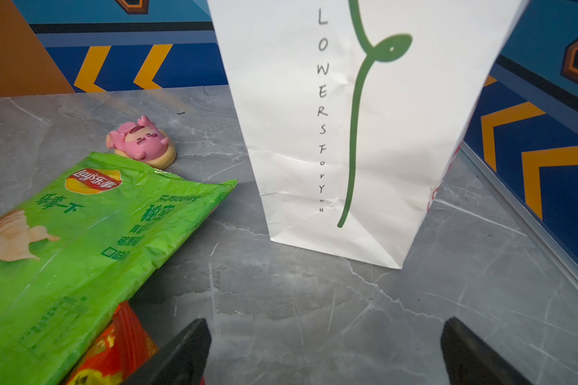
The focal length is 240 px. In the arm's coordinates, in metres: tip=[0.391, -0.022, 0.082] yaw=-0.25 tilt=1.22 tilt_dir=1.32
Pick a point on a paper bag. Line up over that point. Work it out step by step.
Paper bag: pixel (357, 72)
Going straight down, the gripper lands at: (319, 367)
Gap right in the picture ≈ 0.013 m
Gap up in the picture ≈ 0.077 m
Picture right, in the arm's axes = (cos(yaw), sin(yaw)) = (cos(-0.25), sin(-0.25)) = (0.969, -0.247)
Picture up, in the arm's axes = (-sin(yaw), cos(yaw)) = (0.247, 0.969)
Move = gap right × picture right + gap up × picture up = 0.013 × (0.969, -0.247) + 0.077 × (0.247, 0.969) = (0.032, 0.071) m
New position = tip + move = (0.391, -0.022) + (0.032, 0.071) = (0.423, 0.049) m
Length of the move = √(0.032² + 0.071²) = 0.078 m
Already lined up (within 0.02 m)? 0.078 ≥ 0.02, so no
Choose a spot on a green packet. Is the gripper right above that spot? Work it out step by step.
Green packet: pixel (82, 242)
Going straight down, the gripper lands at: (319, 367)
Gap right in the picture ≈ -0.176 m
Gap up in the picture ≈ 0.068 m
Picture right, in the arm's axes = (cos(yaw), sin(yaw)) = (cos(-0.25), sin(-0.25)) = (0.969, -0.247)
Picture up, in the arm's axes = (-sin(yaw), cos(yaw)) = (0.247, 0.969)
Move = gap right × picture right + gap up × picture up = -0.176 × (0.969, -0.247) + 0.068 × (0.247, 0.969) = (-0.154, 0.109) m
New position = tip + move = (0.391, -0.022) + (-0.154, 0.109) = (0.237, 0.087) m
Length of the move = √((-0.154)² + 0.109²) = 0.189 m
Lined up (within 0.02 m)? 0.189 ≥ 0.02, so no
